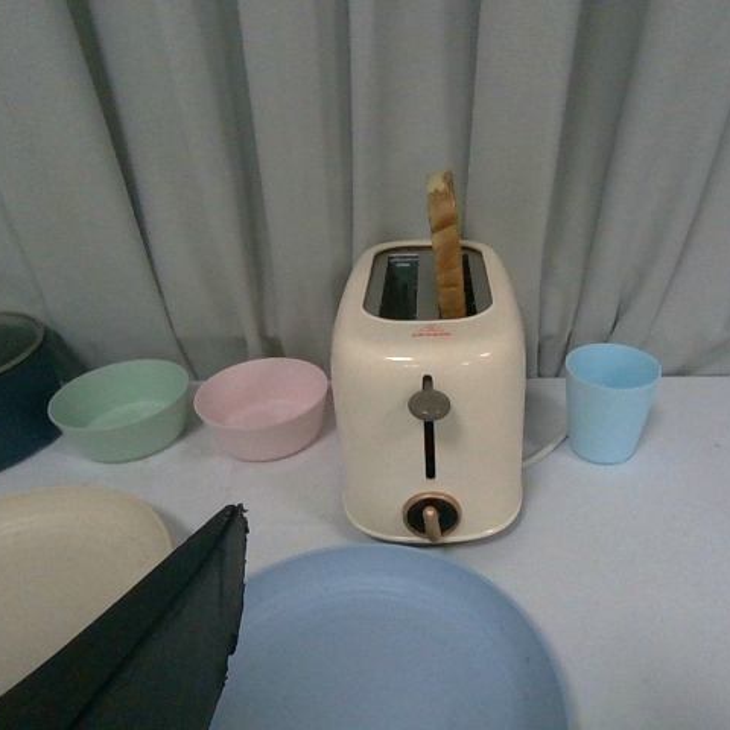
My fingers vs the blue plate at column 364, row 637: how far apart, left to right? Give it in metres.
left: 0.042

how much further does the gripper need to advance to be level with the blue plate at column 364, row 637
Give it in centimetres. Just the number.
15.9

